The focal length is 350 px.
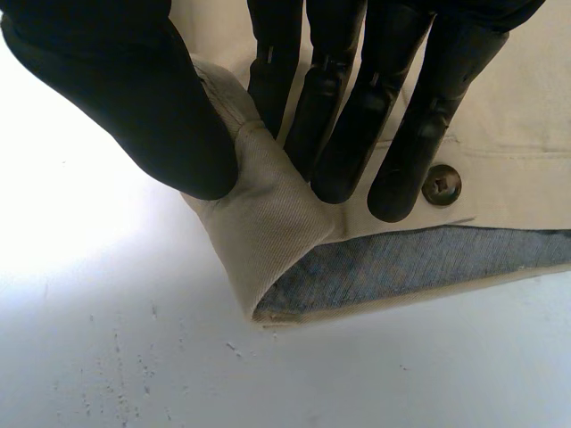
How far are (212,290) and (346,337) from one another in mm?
56

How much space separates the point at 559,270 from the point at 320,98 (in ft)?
0.471

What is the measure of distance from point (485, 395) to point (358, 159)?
10.9 cm

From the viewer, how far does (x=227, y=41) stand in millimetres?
178

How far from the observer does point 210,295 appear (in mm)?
134

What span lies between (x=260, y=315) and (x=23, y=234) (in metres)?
0.092

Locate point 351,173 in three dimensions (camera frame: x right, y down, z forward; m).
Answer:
(0.025, -0.014, 0.127)

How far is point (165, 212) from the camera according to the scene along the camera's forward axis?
14.0 centimetres

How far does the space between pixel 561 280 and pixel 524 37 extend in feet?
0.478

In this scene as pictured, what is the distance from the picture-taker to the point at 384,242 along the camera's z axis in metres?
0.162

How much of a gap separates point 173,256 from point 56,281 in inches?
1.61

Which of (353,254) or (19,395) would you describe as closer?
(19,395)

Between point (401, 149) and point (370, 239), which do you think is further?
point (370, 239)

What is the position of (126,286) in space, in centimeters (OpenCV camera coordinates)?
(-5.7, 2.8, 12.8)

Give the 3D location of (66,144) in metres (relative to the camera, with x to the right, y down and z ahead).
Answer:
(-0.086, -0.027, 0.139)

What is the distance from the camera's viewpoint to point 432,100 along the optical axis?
0.110 meters

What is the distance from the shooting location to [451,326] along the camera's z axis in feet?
0.486

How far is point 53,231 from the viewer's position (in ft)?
0.423

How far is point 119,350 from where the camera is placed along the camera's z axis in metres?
0.122

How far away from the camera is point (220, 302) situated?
13.4 cm

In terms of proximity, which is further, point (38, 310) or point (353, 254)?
point (353, 254)
